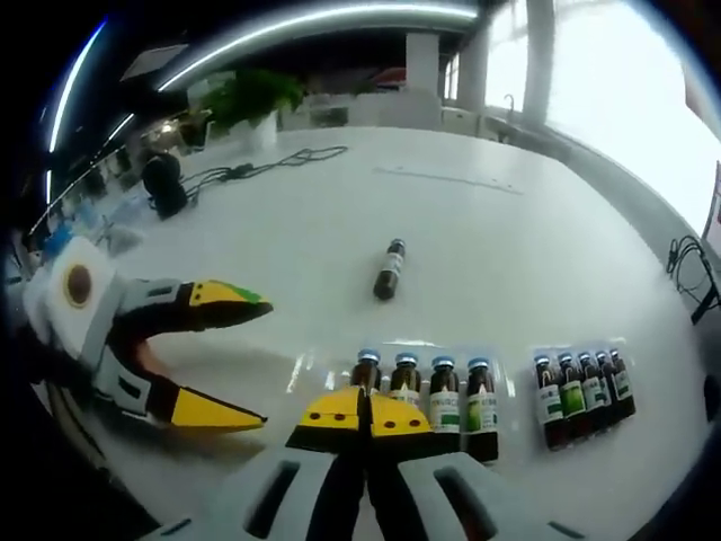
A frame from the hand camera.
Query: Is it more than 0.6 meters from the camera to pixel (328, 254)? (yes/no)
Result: No.
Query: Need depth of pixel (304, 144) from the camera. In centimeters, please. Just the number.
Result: 64.6
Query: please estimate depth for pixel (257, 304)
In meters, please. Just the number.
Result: 0.128
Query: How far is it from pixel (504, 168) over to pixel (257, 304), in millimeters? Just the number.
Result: 608
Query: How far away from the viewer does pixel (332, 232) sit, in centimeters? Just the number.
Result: 27.1
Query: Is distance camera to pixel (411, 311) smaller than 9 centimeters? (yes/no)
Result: No.
